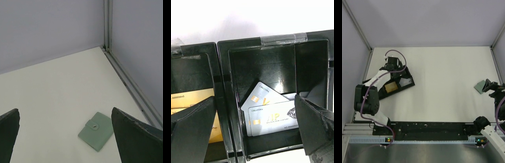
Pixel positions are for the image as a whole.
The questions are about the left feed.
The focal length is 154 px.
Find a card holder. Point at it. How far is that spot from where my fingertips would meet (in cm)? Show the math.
Where the fingertips would meet: at (65, 111), depth ≈ 14.9 cm
Card holder: at (96, 131), depth ≈ 46.3 cm
Forward = object depth - fingertip depth = 46.3 - 14.9 = 31.4 cm
Right of the fingertips ≈ 8.5 cm
Down from the fingertips ≈ 10.2 cm
Straight-line distance = sqrt(forward^2 + right^2 + down^2) = sqrt(31.4^2 + 8.5^2 + 10.2^2) = 34.1 cm
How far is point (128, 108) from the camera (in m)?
0.503
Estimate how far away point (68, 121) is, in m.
0.511
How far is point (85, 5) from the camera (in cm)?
65.2
